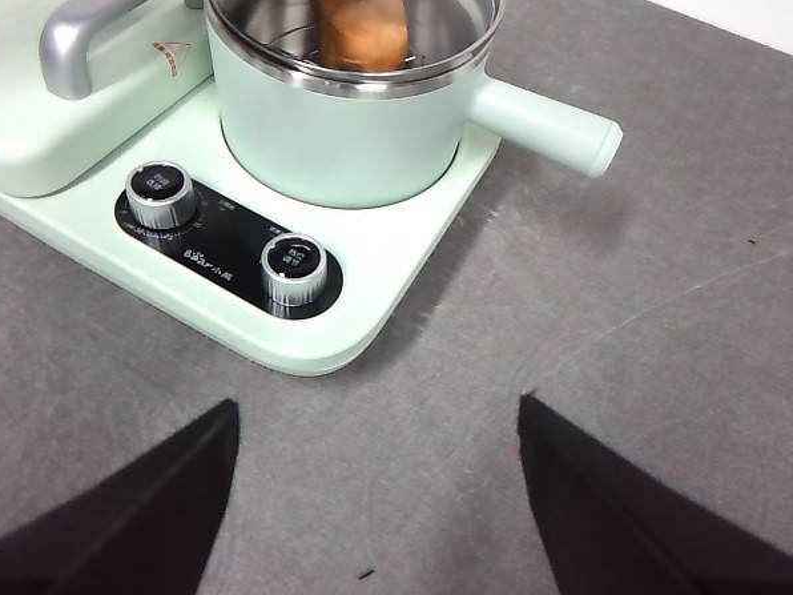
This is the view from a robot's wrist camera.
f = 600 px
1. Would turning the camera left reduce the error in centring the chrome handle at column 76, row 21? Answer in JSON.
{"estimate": "yes"}
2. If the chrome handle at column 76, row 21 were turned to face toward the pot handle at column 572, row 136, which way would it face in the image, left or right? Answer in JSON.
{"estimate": "right"}
